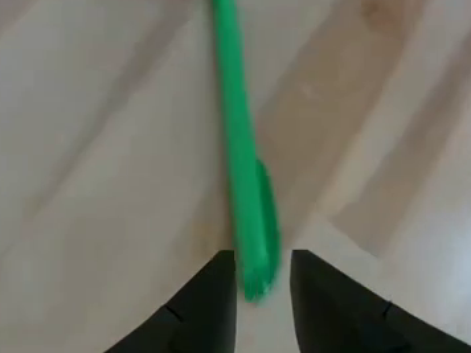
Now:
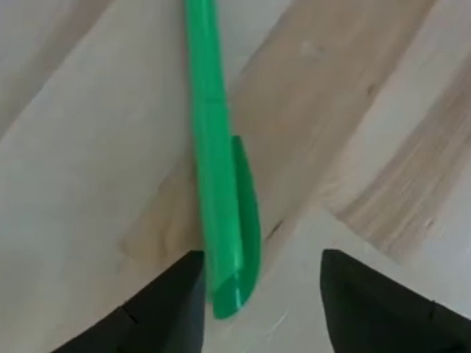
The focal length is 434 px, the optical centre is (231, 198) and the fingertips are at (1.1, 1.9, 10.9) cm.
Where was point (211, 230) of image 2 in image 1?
[241, 233]
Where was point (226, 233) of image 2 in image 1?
[254, 234]
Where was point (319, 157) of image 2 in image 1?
[319, 177]
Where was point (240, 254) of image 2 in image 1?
[264, 251]
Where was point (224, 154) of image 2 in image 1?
[250, 172]
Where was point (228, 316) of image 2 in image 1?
[257, 298]
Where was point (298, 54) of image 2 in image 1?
[302, 97]
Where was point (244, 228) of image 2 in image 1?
[267, 232]
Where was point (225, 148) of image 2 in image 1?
[251, 168]
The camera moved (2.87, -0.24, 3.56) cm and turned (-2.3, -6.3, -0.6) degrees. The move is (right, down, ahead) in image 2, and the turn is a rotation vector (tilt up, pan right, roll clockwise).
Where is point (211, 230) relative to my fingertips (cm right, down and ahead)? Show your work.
In image 1: (241, 233)
Lens distortion: small
Without the rotation = (241, 233) rotated by (2.3, 6.3, 0.6) degrees = (289, 216)
Shift in x = 289 − 211 = 78 px
Pixels from centre = 289 − 231 = 58 px
Depth = (focal length × move right − pixels from centre × move ahead) ÷ shift = (434 × 2.87 − 58 × 3.56) ÷ 78 = (1245.58 − 206.48) ÷ 78 = 1039.1 ÷ 78 = 13.3 cm
Right of the camera = (x − centre x) × depth ÷ focal length = (211 − 231) × 13.3 ÷ 434 = -0.6 cm
Down from the camera = (y − centre y) × depth ÷ focal length = (230 − 198) × 13.3 ÷ 434 = 1.0 cm
Offset = (right, down, depth) − fingertips = (-0.6, 1.0, 13.3) − (1.1, 1.9, 10.9) = (-1.7, -0.9, 2.4) cm
Between the fingers? no
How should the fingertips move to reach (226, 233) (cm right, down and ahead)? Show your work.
In image 1: (254, 234)
Lens distortion: small
Without the rotation = (254, 234) rotated by (2.3, 6.3, 0.6) degrees = (302, 217)
Shift in x = 302 − 226 = 76 px
Pixels from centre = 302 − 231 = 71 px
Depth = (focal length × move right − pixels from centre × move ahead) ÷ shift = (434 × 2.87 − 71 × 3.56) ÷ 76 = (1245.58 − 252.76) ÷ 76 = 992.82 ÷ 76 = 13.1 cm
Right of the camera = (x − centre x) × depth ÷ focal length = (226 − 231) × 13.1 ÷ 434 = -0.2 cm
Down from the camera = (y − centre y) × depth ÷ focal length = (233 − 198) × 13.1 ÷ 434 = 1.1 cm
Offset = (right, down, depth) − fingertips = (-0.2, 1.1, 13.1) − (1.1, 1.9, 10.9) = (-1.3, -0.8, 2.2) cm
Between the fingers? no
